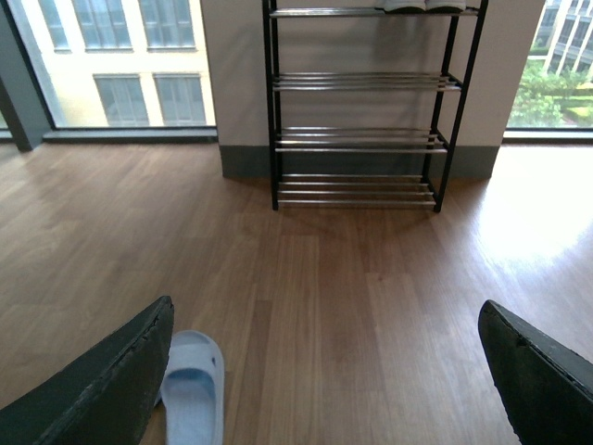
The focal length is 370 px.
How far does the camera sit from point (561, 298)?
79.2 centimetres

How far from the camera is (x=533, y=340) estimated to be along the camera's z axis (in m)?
0.080

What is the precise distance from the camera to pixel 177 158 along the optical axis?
1511 millimetres

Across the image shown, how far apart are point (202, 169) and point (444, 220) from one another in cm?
89.1

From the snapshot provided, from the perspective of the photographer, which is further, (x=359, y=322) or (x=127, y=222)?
(x=127, y=222)

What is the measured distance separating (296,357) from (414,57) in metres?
0.904

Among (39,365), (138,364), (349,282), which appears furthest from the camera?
(349,282)

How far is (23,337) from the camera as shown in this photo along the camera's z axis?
72.1 cm

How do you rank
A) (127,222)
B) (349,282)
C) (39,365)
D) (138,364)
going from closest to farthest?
(138,364) < (39,365) < (349,282) < (127,222)

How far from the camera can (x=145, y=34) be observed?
1484 millimetres

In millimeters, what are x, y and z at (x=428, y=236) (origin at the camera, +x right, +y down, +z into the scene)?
(359, 27, 1005)

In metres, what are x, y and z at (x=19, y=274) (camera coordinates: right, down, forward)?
(-0.674, 0.117, 0.888)

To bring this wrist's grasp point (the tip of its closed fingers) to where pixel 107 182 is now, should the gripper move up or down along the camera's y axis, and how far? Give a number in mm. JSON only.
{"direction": "up", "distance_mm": 185}

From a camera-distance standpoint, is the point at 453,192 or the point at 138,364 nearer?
the point at 138,364

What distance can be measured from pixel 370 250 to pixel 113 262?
65.3 cm

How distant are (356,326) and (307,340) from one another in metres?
0.104

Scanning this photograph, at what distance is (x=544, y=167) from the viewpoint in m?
1.383

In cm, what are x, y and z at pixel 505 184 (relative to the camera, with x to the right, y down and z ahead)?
(72.3, -14.9, 127.2)

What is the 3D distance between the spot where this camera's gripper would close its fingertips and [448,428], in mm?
589

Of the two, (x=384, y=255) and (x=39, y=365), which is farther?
(x=384, y=255)

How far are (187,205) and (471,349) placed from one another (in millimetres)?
886

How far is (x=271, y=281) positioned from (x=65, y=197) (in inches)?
33.45

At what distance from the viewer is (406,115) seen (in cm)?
119.4

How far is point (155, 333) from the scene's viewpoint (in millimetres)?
85

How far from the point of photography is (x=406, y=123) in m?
1.209

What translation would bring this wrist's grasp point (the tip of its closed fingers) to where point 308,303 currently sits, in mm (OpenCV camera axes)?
(16, 142, 694)

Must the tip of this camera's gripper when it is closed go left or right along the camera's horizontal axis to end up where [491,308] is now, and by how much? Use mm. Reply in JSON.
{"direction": "right", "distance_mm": 42}
